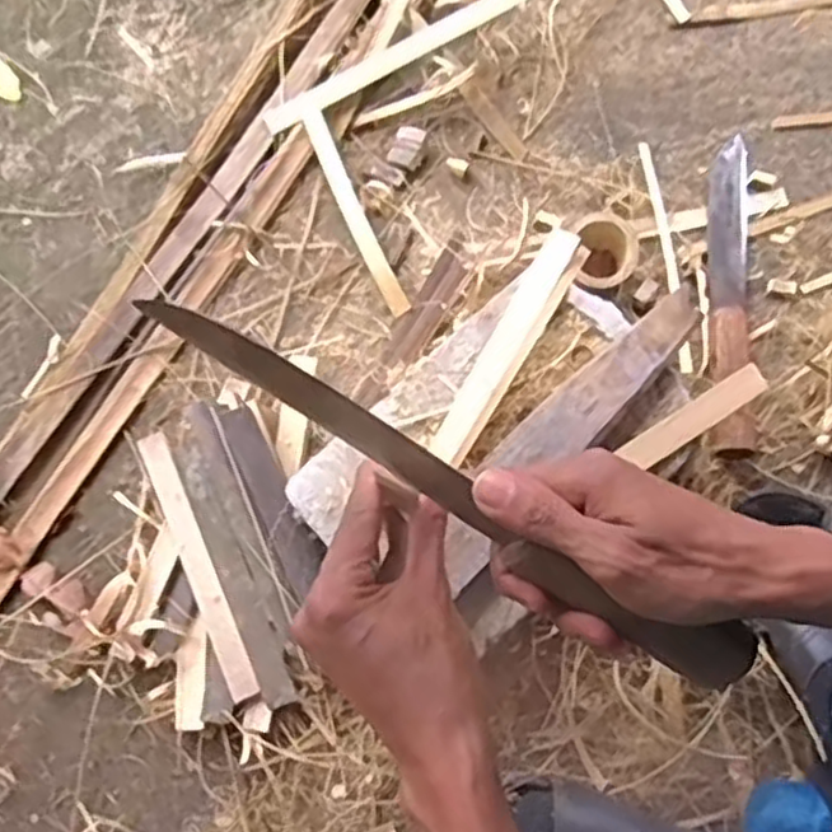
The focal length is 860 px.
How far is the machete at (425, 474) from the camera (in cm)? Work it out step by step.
Edges: (135, 303), (754, 665)
Actual span parallel to the image plane ≈ 30.9 cm
Span in the image = √((754 − 135)² + (665 − 303)²) = 717 px
Depth = focal length × actual span / span in the image = 860 × 30.9 / 717 = 37.1 cm
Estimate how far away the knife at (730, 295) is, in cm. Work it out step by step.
Edges: (726, 143), (734, 455)
Actual span parallel to the image plane ≈ 27.7 cm
Span in the image = √((734 − 726)² + (455 − 143)²) = 312 px
Depth = focal length × actual span / span in the image = 860 × 27.7 / 312 = 76.4 cm
